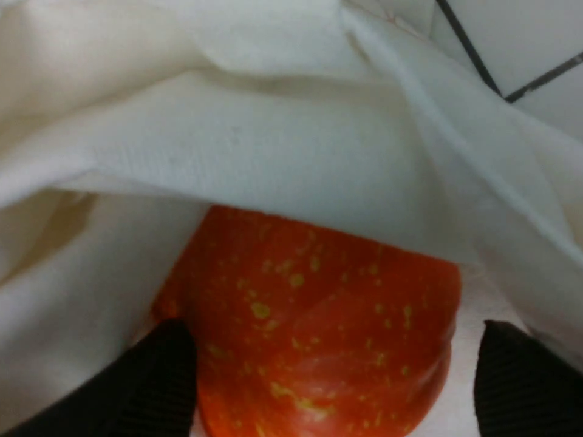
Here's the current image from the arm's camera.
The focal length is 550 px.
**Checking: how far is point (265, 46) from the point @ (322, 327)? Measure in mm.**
52

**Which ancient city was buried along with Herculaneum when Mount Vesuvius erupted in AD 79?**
Pompeii was buried in that eruption.

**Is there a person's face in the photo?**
No, there isn't.

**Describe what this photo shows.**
A glossy red-orange object with yellowish speckles sits partly covered by folds of pale cloth. Two dark, blurry shapes, probably the gripper's fingers, reach in from the bottom edge. A white tiled surface with dark lines shows in the top right corner.

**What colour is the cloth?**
Off-white

